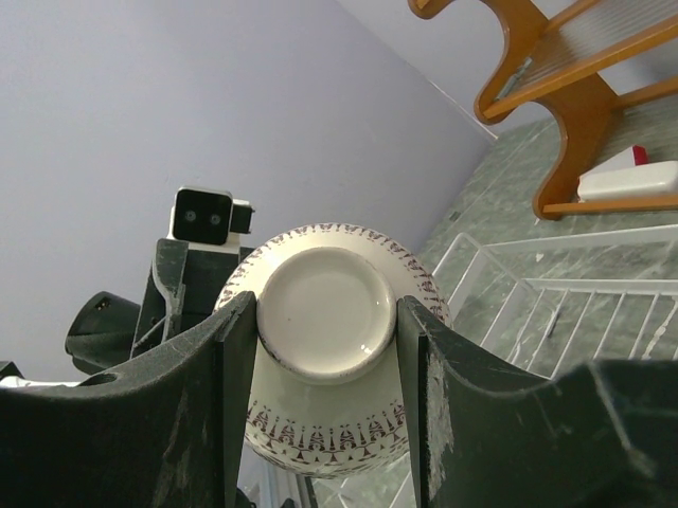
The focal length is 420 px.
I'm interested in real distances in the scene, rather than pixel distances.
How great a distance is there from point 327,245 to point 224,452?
82 mm

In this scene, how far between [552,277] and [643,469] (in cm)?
47.8

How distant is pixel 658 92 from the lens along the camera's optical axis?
47.6cm

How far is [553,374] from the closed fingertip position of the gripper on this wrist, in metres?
0.313

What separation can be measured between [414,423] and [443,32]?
709mm

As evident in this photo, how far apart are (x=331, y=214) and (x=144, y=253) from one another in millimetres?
341

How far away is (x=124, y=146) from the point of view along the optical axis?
70.5 centimetres

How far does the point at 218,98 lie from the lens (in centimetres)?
73.8

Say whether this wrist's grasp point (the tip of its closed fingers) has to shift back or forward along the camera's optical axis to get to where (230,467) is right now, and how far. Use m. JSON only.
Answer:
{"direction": "back", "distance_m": 0.038}

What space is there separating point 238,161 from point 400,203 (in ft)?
1.054

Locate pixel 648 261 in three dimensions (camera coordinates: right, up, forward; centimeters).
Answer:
(27.2, -1.0, 37.1)

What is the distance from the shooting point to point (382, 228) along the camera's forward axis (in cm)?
82.8

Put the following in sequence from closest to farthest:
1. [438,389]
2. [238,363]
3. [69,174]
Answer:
[438,389] < [238,363] < [69,174]

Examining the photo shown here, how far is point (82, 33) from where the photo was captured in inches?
26.72

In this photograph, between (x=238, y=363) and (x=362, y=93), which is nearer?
(x=238, y=363)

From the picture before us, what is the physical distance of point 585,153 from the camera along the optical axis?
517mm

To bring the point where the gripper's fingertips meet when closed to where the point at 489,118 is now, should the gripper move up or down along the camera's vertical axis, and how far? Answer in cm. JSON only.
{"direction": "up", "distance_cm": 16.9}

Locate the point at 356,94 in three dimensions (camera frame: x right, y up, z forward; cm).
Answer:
(1.8, 30.0, 79.7)

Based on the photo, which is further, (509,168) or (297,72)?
(297,72)

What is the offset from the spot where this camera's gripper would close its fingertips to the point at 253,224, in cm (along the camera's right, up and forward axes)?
(-16.9, 6.5, 61.9)

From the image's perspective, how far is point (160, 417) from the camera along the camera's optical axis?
0.072 m

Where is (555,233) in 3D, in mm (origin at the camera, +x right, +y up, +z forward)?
(254, 21, 504)

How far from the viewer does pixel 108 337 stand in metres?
0.326

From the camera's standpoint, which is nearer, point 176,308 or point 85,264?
point 176,308

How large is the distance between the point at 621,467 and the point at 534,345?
432 millimetres

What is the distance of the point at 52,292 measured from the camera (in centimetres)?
69.3

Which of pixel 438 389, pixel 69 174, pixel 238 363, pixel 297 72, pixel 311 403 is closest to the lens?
pixel 438 389
